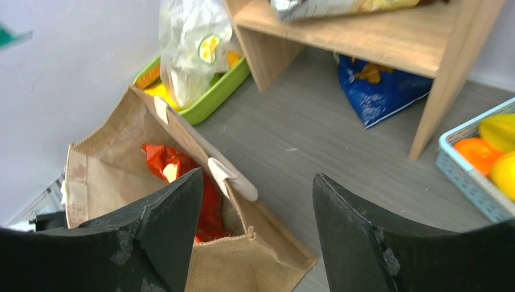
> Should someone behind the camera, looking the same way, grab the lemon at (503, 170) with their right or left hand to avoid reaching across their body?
Right.
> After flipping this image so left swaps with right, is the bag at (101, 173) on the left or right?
Right.
